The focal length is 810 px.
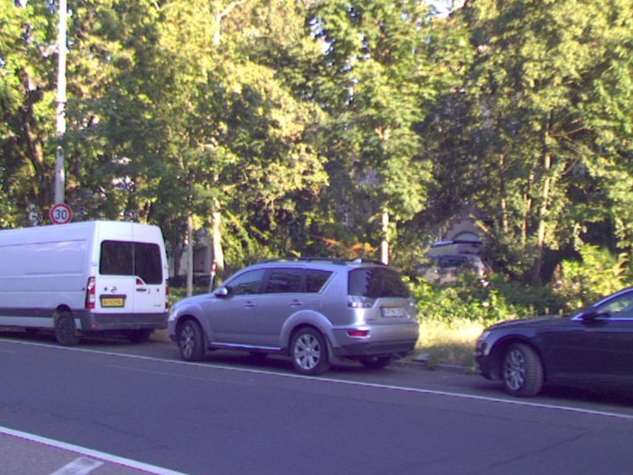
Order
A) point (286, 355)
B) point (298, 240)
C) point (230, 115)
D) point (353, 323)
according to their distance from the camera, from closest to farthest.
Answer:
point (353, 323) → point (286, 355) → point (230, 115) → point (298, 240)

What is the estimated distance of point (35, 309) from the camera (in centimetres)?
1674

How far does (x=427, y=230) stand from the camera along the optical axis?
2349cm

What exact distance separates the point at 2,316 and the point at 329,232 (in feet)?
32.6

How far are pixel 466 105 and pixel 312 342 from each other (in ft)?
37.2

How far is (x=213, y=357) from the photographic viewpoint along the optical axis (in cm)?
1314

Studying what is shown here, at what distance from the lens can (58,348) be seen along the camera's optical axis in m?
16.1

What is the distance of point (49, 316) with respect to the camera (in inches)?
650

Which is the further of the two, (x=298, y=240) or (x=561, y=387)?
(x=298, y=240)

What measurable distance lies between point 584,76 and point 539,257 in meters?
4.44

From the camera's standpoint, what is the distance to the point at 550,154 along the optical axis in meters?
20.5

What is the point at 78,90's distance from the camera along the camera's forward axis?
27.7 meters

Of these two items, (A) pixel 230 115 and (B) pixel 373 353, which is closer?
(B) pixel 373 353

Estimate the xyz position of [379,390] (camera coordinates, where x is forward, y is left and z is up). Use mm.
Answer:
(10865, -835, -1994)

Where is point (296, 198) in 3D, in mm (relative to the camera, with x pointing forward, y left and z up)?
(25097, 603, 1180)

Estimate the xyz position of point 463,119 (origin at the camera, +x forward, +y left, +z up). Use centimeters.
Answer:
(1997, -360, 279)

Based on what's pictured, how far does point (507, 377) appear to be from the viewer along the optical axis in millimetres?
10055

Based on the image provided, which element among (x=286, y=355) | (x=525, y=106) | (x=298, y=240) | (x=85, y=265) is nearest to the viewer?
(x=286, y=355)

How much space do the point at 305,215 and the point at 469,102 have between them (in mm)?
7718

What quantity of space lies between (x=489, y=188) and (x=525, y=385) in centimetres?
1253

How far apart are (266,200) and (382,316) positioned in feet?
44.6

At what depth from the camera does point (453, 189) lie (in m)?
21.6
